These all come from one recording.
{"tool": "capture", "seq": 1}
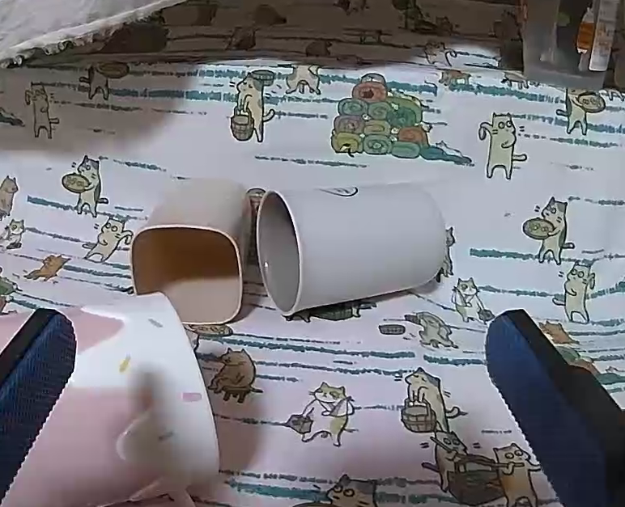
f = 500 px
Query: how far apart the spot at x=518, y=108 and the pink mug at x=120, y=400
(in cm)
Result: About 34.3cm
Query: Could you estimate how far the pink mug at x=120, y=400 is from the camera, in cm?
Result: About 15.1cm
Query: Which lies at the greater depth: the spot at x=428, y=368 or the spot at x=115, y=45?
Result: The spot at x=115, y=45
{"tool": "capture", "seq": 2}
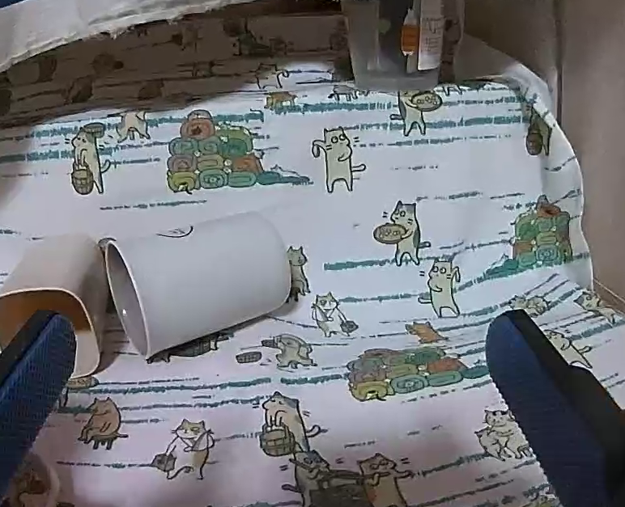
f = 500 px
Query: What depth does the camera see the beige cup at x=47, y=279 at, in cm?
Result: About 28.7cm
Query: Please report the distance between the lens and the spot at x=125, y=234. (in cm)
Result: About 38.1cm
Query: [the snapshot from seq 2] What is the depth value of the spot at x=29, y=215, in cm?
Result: About 36.3cm
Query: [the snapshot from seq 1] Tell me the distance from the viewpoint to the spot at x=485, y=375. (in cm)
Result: About 28.2cm
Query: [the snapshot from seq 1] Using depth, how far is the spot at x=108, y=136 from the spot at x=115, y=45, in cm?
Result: About 11.5cm
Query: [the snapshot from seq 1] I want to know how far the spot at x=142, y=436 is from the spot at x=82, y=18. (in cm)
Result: About 25.3cm
